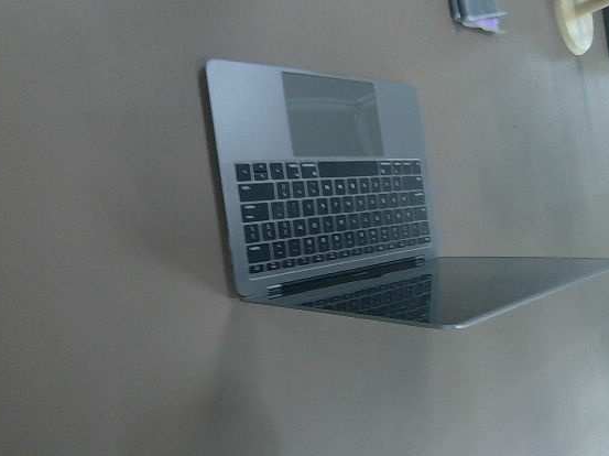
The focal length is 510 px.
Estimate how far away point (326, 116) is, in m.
0.528
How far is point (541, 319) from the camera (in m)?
0.799
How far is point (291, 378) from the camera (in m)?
0.485
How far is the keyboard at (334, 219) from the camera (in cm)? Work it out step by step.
Actual size ~ 10.0 cm
Edge pixels: (326, 162), (340, 259)
Size in pixels = sqrt((340 - 326)**2 + (259 - 162)**2) = 98 px
Distance = focal length * actual size / size in pixels = 510 * 10.0 / 98 = 52.0 cm
